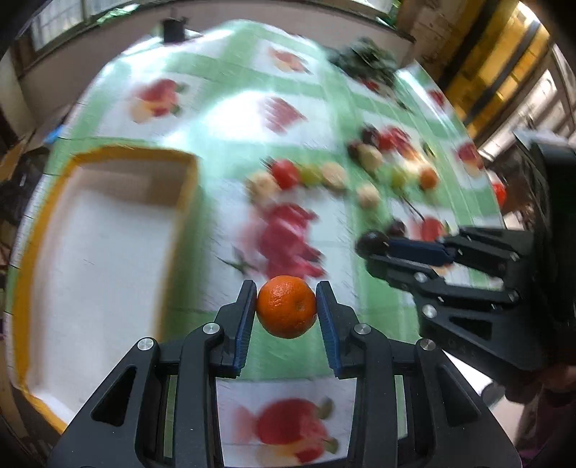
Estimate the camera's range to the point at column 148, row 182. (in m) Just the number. 0.20
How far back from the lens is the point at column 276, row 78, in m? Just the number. 0.33
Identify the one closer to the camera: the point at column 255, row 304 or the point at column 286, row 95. point at column 255, row 304
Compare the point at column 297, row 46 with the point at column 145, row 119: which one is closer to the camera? point at column 145, row 119
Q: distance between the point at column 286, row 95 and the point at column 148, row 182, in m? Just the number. 0.25
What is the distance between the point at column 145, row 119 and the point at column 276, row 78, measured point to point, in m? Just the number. 0.24
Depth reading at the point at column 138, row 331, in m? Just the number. 0.15
